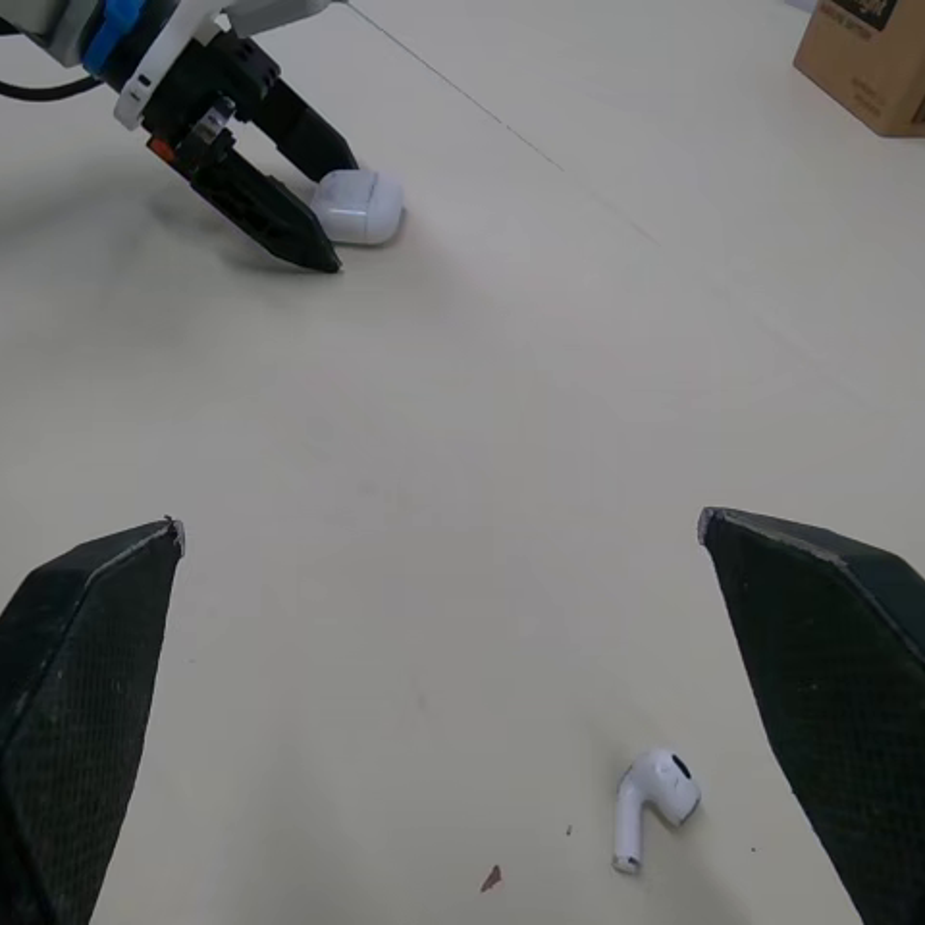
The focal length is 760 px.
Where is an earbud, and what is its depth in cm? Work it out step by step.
Location: (650, 798)
Edges: (614, 838), (685, 764)
Size in the image = √((685 − 614)² + (838 − 764)²) = 103 px
Real size ≈ 2.5 cm
Depth = focal length × real size / size in the image = 760 × 2.5 / 103 = 18.4 cm
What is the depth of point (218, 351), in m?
0.306
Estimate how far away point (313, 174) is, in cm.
37.6
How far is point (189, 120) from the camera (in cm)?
31.1
